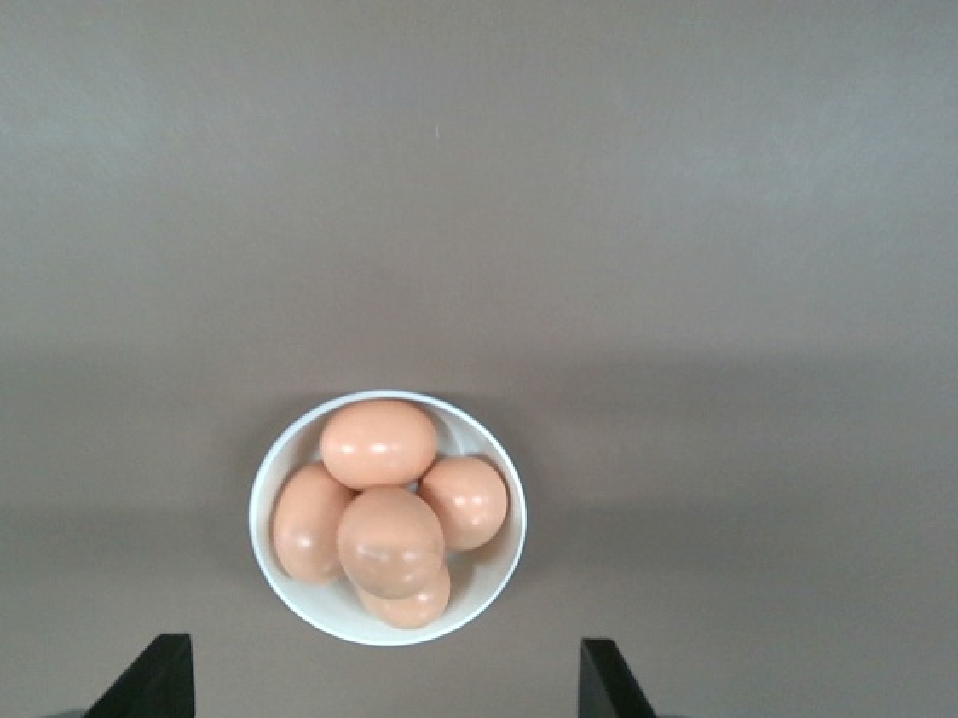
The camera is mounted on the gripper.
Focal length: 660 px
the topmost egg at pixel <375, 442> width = 1.9 inches
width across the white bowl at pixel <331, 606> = 4.7 inches
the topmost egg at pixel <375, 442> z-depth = 10.8 inches
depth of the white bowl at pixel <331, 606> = 11.8 inches
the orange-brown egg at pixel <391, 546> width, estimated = 1.6 inches
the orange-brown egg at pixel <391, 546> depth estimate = 9.8 inches
